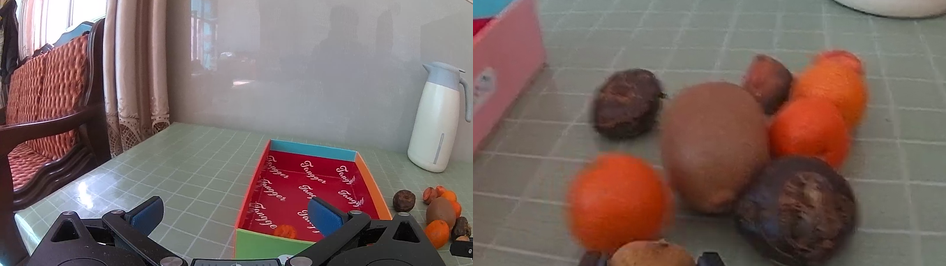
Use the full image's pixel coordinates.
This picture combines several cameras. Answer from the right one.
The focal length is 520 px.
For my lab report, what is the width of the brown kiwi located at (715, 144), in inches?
1.8 in
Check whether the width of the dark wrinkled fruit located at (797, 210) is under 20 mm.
no
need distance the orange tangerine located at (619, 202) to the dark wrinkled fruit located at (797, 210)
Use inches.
2.5 in
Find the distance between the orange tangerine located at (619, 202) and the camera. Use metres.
0.182 m
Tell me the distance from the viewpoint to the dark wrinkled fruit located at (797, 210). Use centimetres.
18.2 cm
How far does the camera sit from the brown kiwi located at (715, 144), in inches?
8.2 in
